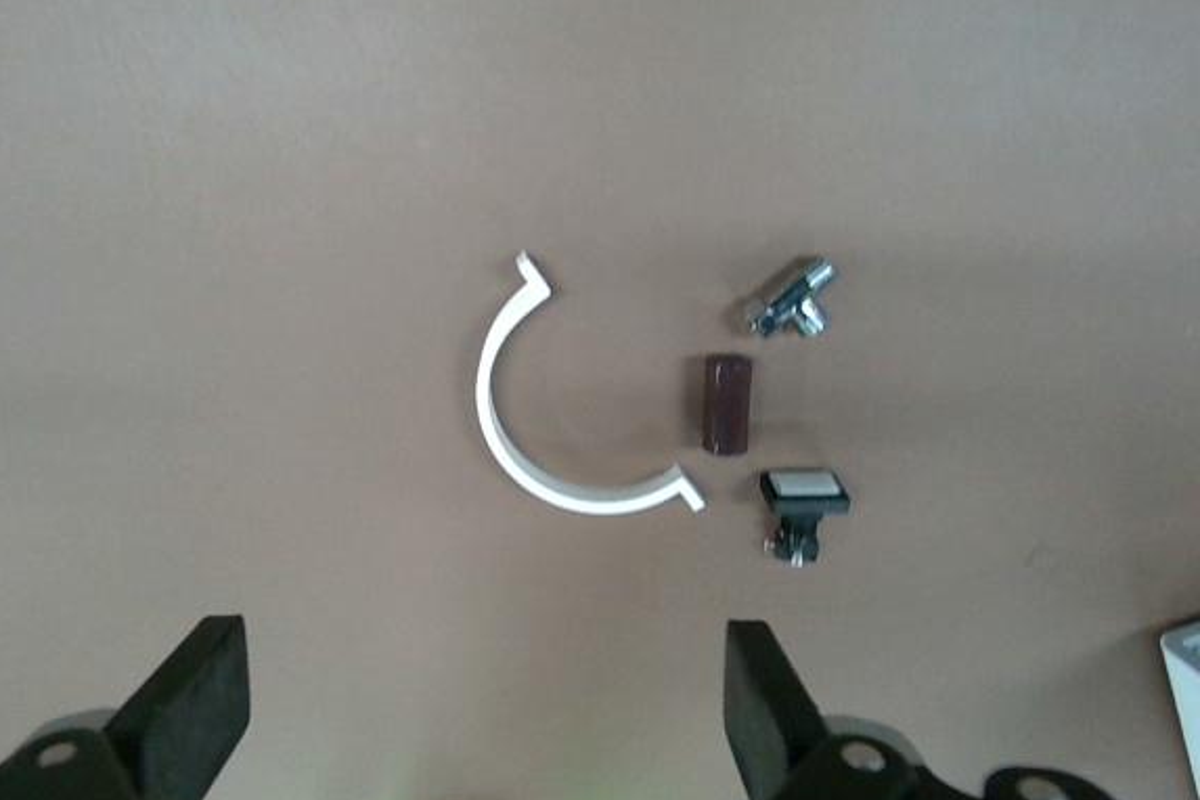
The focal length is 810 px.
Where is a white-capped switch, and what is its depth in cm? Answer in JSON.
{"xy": [803, 507], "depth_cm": 51.8}
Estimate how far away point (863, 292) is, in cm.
51.4
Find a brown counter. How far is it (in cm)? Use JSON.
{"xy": [176, 99], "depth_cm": 48.4}
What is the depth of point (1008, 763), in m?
0.606
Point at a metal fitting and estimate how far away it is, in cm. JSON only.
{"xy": [792, 296], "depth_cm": 49.8}
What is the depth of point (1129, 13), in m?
0.472
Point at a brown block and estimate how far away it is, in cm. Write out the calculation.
Location: (723, 401)
Edge pixels: (723, 455), (729, 355)
Apparent size = sqrt((729 - 723)^2 + (455 - 355)^2) = 100 px
Actual size ≈ 6.5 cm
Distance from the camera = focal length * actual size / apparent size = 810 * 6.5 / 100 = 52.6 cm
